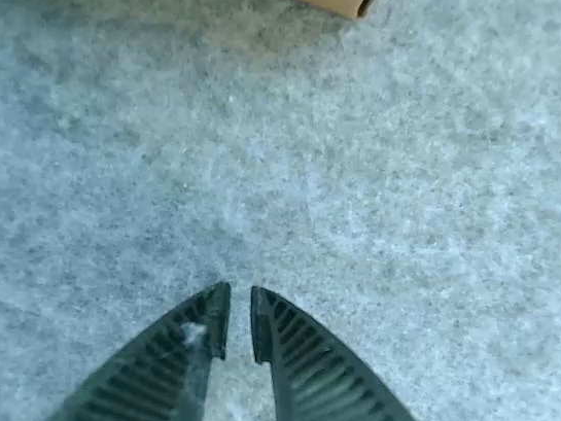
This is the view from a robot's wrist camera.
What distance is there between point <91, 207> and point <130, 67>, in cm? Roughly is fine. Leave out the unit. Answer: 4
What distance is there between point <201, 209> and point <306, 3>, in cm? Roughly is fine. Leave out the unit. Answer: 7
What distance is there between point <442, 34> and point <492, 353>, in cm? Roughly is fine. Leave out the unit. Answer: 10
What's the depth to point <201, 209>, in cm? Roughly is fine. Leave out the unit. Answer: 13
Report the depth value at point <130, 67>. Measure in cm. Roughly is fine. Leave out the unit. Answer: 14
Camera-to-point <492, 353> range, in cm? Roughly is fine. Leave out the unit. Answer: 14
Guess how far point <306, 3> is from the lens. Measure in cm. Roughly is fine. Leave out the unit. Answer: 14
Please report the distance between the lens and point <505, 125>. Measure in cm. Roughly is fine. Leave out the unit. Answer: 15
